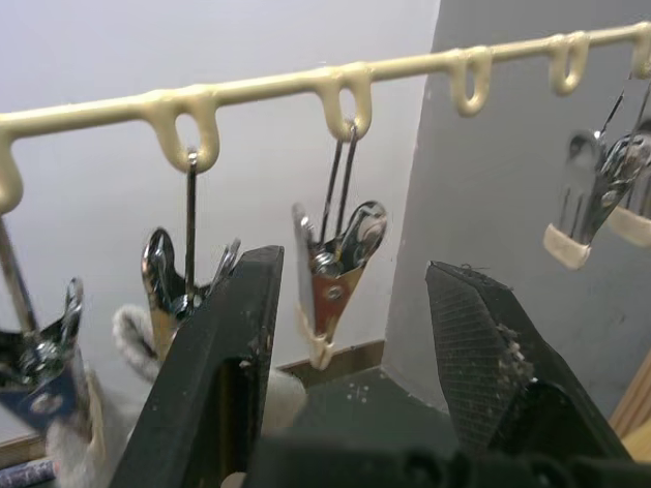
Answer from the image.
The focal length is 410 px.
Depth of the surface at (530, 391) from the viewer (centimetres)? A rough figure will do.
It's 6 cm away.
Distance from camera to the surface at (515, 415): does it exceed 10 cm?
No.
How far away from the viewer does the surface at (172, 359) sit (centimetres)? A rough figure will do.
Approximately 6 cm.
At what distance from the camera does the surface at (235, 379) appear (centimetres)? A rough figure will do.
Somewhere near 6 cm.
